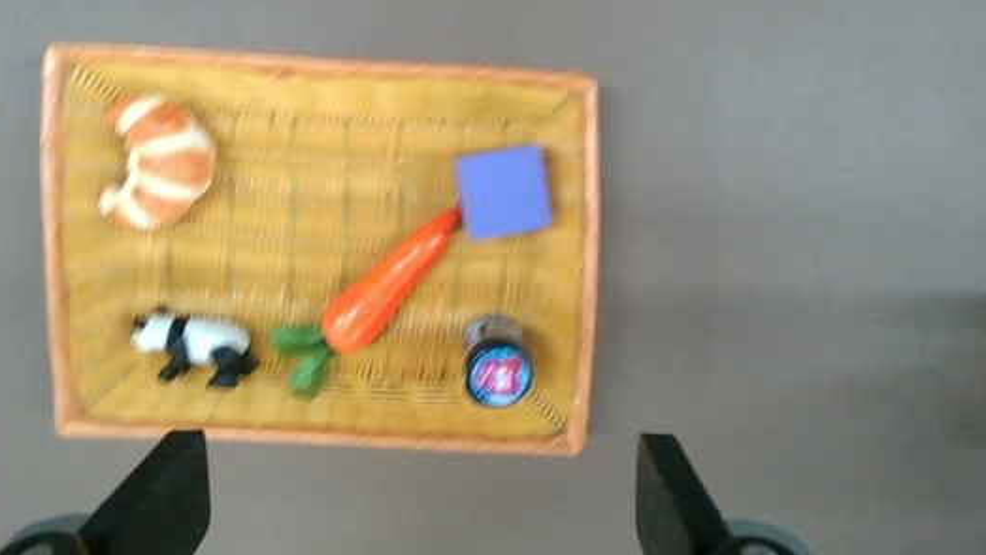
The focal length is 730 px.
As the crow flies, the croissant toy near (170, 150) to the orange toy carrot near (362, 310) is 18.3 cm.
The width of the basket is 27.5 cm.
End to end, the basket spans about 39.8 cm.
